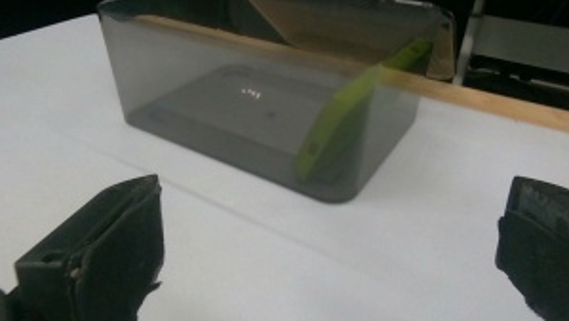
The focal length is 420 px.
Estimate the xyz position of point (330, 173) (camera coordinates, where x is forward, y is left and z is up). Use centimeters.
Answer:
(26.7, -3.0, -0.9)

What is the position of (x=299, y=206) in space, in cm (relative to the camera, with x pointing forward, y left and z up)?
(28.1, -1.0, -3.1)

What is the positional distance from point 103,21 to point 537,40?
5.230 feet

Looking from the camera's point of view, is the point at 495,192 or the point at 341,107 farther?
the point at 495,192

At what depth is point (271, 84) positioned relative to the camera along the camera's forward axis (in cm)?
25.5

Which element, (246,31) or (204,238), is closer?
(204,238)

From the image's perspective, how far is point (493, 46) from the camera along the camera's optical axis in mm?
1552

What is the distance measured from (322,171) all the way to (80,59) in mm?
366

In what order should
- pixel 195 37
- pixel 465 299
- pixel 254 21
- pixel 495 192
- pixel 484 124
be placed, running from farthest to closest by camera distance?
pixel 254 21 > pixel 484 124 > pixel 495 192 > pixel 195 37 > pixel 465 299

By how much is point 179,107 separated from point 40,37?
362 millimetres

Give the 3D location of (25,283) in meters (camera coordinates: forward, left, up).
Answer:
(0.061, 0.038, -0.018)

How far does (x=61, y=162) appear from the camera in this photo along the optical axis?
319 mm

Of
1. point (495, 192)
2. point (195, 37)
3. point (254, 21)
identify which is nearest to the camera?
point (195, 37)

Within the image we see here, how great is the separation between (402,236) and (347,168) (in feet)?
0.182

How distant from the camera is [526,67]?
1.573 meters

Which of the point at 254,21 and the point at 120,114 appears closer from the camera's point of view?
the point at 120,114

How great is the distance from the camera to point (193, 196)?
0.942 feet

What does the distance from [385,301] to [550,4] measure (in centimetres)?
164.0

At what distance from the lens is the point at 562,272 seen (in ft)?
0.241

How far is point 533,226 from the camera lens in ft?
0.265

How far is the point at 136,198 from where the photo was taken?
81mm

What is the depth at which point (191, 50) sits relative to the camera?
0.279 meters

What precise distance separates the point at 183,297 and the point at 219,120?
0.422ft
